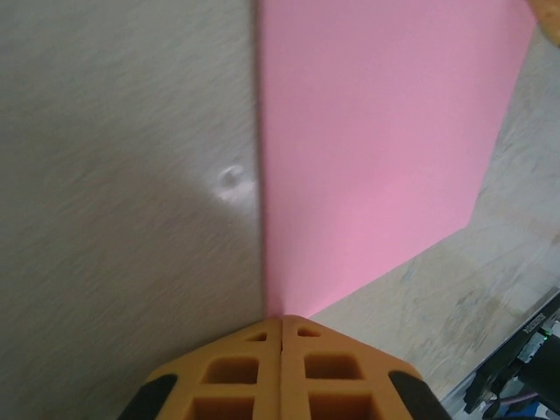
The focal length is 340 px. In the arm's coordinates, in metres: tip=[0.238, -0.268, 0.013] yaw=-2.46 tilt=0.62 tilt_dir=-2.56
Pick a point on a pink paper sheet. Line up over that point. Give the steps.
Pink paper sheet: pixel (386, 94)
Going straight down, the gripper lands at: (276, 329)
Error right in the image: about 0.029 m
Error up in the image: about 0.061 m
Image right, in the arm's axes = (cos(yaw), sin(yaw)) = (cos(-2.46), sin(-2.46)) = (-0.777, -0.630)
Image up, in the arm's axes = (-sin(yaw), cos(yaw)) = (0.630, -0.777)
Move = error right * image right + error up * image up = 0.029 * (-0.777, -0.630) + 0.061 * (0.630, -0.777) = (0.016, -0.066) m
Goal = tip + move = (0.238, -0.268) + (0.016, -0.066) = (0.254, -0.334) m
Length of the move = sqrt(0.016^2 + (-0.066)^2) = 0.068 m
Lined up before the move (within 0.02 m)? 0.068 >= 0.02, so no
